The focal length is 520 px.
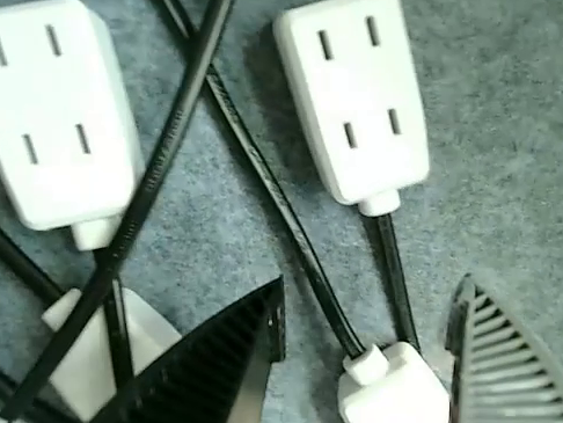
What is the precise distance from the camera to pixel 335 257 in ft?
0.527

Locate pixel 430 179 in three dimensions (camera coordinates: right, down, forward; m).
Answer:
(0.045, -0.010, 0.157)

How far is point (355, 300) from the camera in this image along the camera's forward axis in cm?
16.4

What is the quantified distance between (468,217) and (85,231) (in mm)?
112

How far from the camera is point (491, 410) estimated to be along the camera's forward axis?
8.2 cm

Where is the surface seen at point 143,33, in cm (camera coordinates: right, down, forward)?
(-3.7, -4.7, 14.2)

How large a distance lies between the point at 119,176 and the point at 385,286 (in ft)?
0.280

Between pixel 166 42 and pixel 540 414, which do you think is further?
pixel 166 42

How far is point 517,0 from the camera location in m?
0.149

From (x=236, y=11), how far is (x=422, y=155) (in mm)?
63

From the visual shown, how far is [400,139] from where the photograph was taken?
13.3 centimetres

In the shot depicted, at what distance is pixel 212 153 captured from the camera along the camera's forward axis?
0.151 m

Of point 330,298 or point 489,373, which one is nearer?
point 489,373

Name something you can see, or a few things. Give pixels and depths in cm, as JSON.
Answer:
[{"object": "white plug", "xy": [399, 408], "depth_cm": 15.0}]

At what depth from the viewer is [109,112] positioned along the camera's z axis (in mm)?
132

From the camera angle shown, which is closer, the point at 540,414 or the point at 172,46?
the point at 540,414

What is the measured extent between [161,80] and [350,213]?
0.066 m

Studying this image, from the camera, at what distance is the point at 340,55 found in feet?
0.415
